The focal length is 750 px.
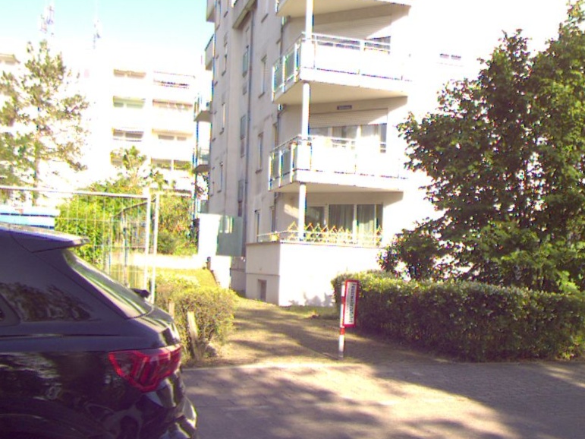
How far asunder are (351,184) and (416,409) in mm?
16267

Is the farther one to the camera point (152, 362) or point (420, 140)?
point (420, 140)

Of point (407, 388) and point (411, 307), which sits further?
point (411, 307)

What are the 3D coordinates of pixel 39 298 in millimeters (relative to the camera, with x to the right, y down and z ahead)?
(-1010, 306, 2997)

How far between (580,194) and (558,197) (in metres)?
0.49

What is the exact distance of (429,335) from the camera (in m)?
11.3

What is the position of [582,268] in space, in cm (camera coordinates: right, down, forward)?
(496, 80, 1262)

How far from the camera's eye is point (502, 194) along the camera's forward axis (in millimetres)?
12608

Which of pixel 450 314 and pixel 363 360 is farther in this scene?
pixel 450 314

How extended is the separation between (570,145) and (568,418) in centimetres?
593

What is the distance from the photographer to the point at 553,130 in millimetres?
13423

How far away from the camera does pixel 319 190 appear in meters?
24.0

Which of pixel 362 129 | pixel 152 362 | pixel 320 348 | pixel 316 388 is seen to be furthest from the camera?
pixel 362 129

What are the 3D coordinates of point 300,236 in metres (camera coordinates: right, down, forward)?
(0.22, 0.46, 20.69)

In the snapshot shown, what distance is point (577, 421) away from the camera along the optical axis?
6676mm

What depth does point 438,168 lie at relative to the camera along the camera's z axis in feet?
41.6

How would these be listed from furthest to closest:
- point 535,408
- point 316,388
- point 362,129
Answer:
point 362,129 → point 316,388 → point 535,408

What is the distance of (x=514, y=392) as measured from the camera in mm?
7822

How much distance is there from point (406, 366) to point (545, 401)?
81.7 inches

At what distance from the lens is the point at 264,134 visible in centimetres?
2699

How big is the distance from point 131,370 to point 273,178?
20045mm

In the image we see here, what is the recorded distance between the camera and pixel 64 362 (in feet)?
9.47

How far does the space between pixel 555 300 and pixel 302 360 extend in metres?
4.02
